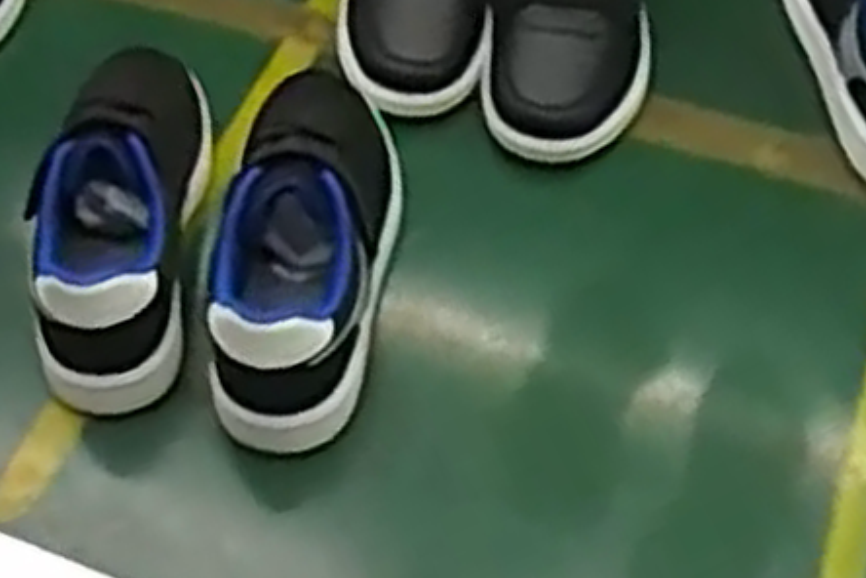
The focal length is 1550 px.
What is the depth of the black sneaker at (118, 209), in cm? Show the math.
Edge pixels: (137, 45), (84, 412)
Physical size across the line of sight: about 19.4 cm
Size in pixels = sqrt((137 - 84)^2 + (412 - 45)^2) = 371 px
Depth = focal length * physical size / size in pixels = 1550 * 19.4 / 371 = 81.1 cm
